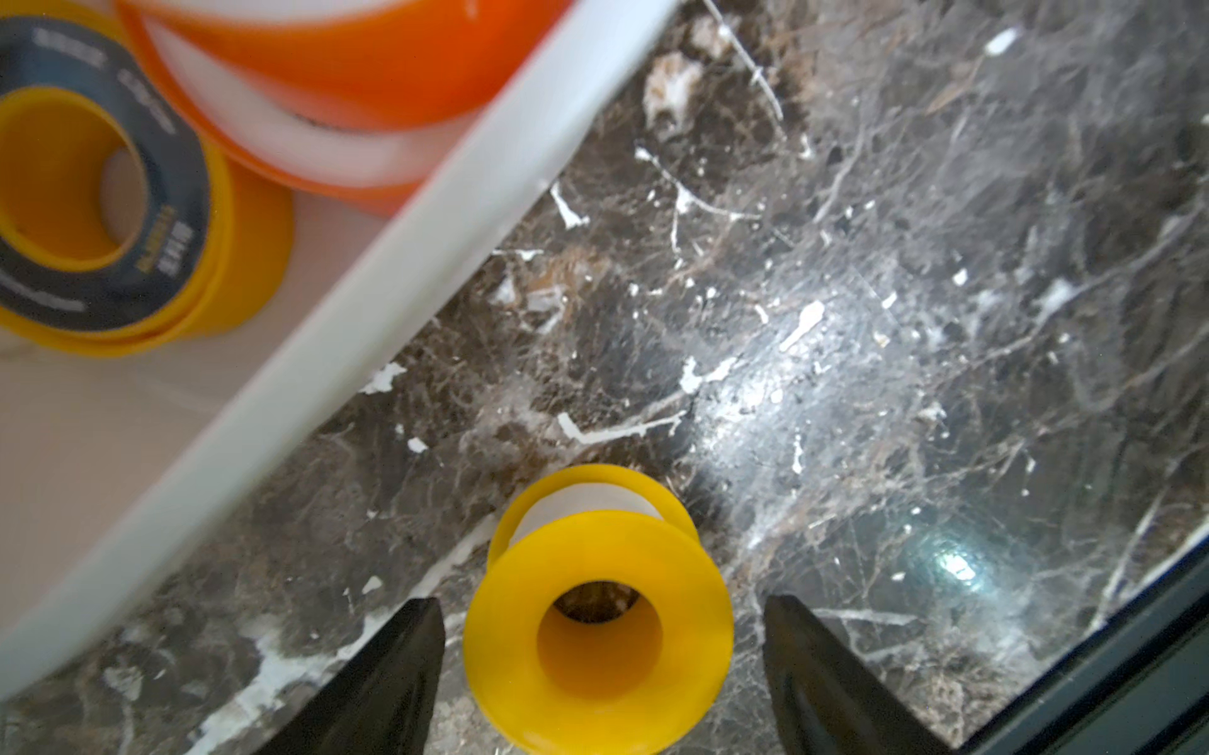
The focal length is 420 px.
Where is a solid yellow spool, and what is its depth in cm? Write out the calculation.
Pixel: (606, 687)
Edge pixels: (469, 609), (731, 609)
Apparent size = 731 - 469 = 262 px
Actual size ~ 5.5 cm
Depth = focal length * actual size / apparent size = 420 * 5.5 / 262 = 8.8 cm
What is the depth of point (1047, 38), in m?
0.099
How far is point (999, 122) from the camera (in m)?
0.101
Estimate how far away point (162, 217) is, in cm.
7.7
